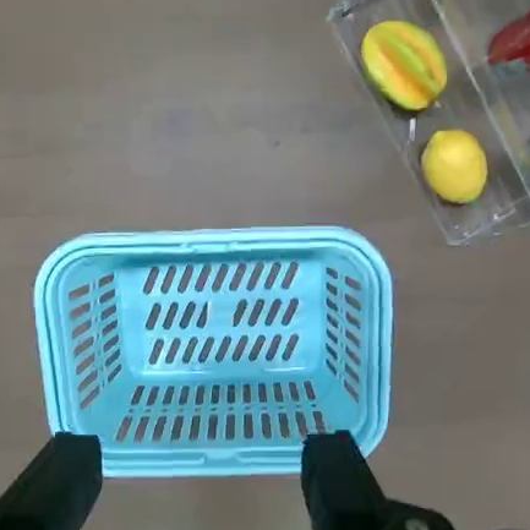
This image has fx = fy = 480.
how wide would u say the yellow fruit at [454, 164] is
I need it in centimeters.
Around 7.1 centimeters
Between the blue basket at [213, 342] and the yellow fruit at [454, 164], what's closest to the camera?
The yellow fruit
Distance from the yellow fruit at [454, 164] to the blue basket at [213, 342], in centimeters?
Around 35.1 centimeters
